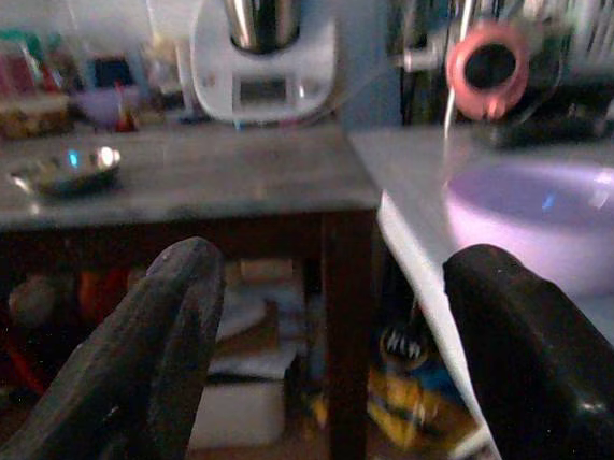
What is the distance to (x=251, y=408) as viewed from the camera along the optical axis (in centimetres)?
84.2

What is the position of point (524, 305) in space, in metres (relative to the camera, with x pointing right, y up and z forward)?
(0.036, -0.013, 0.072)

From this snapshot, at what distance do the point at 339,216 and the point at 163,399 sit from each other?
1.358ft

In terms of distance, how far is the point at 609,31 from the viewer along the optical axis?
27.60 inches

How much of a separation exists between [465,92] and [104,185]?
1.807 ft

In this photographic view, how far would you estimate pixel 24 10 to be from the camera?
3.006ft

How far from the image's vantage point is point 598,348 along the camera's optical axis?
6.2 centimetres

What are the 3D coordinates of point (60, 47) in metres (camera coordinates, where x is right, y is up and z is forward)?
(-0.536, 0.396, 0.934)

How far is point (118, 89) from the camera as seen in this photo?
36.76 inches

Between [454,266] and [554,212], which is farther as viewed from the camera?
[554,212]

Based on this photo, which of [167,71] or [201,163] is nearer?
[201,163]

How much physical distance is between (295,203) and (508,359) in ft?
1.292

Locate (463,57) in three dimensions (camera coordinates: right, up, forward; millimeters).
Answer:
(239, 264, 666)

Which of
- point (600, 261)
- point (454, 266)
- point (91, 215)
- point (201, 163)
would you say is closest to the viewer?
point (454, 266)

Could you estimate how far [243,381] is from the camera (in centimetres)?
82.9

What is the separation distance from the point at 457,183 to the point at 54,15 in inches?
39.25

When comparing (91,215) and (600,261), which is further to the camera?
(91,215)

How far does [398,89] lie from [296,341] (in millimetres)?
585

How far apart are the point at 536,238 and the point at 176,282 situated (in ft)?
0.647

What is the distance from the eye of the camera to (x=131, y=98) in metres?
0.868

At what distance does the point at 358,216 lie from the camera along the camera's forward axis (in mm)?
473

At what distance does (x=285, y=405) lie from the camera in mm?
891

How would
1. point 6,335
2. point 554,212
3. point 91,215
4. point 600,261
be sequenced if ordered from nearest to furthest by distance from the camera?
point 600,261 → point 554,212 → point 91,215 → point 6,335
